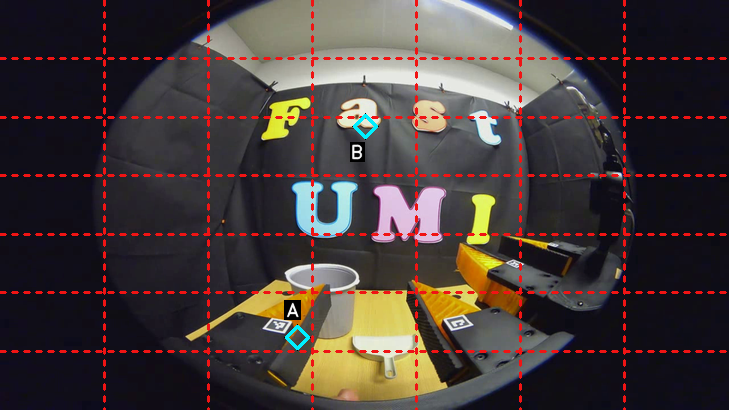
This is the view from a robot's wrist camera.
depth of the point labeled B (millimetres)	616
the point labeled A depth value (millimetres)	56
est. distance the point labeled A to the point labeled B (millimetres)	697
